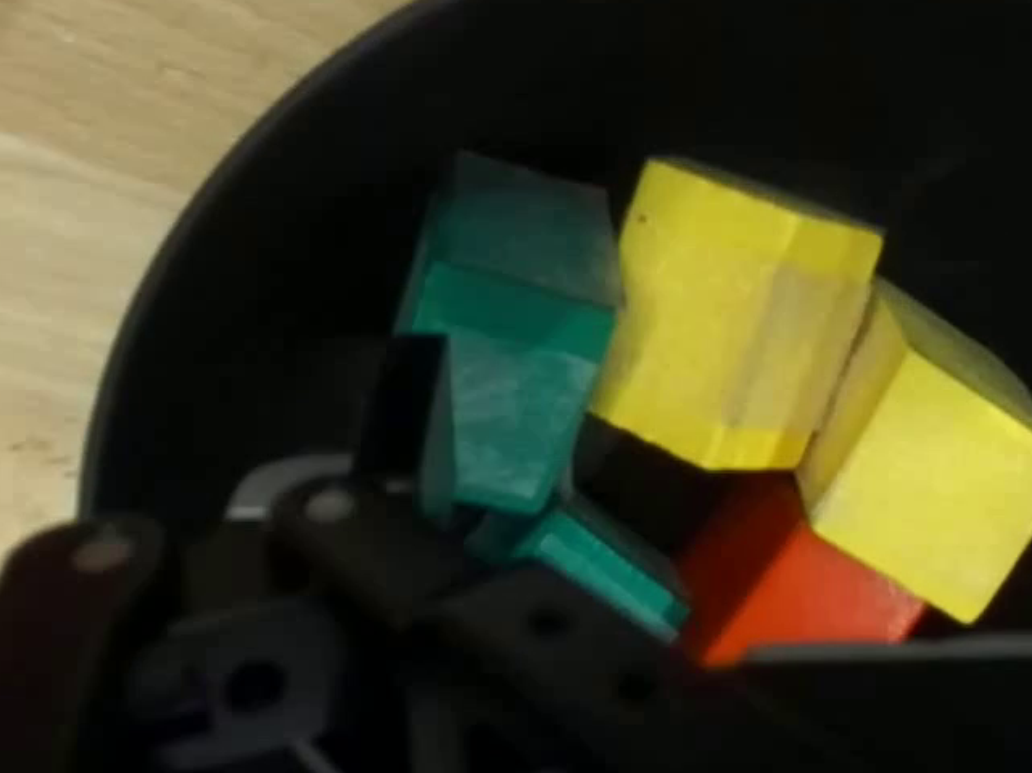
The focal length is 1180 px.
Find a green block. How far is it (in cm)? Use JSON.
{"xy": [517, 274], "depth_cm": 15.7}
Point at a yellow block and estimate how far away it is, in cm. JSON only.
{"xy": [746, 263], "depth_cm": 16.7}
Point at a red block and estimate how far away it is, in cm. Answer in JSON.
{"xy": [775, 588], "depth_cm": 18.9}
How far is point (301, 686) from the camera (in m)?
0.108
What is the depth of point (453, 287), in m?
0.155
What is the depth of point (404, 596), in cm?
9.8
